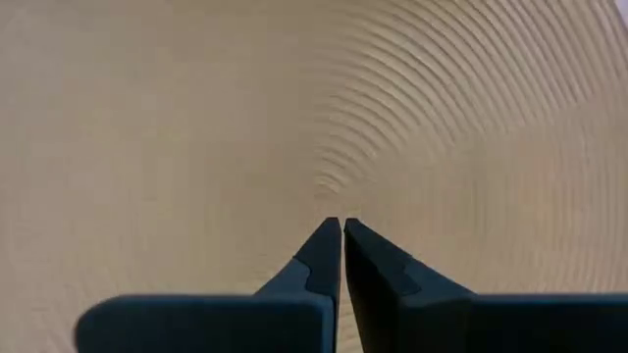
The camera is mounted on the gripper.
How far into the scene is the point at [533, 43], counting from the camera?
15.0 centimetres
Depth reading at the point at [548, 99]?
15.2 centimetres
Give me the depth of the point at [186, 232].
12.9 centimetres
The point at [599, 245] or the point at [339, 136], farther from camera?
The point at [599, 245]
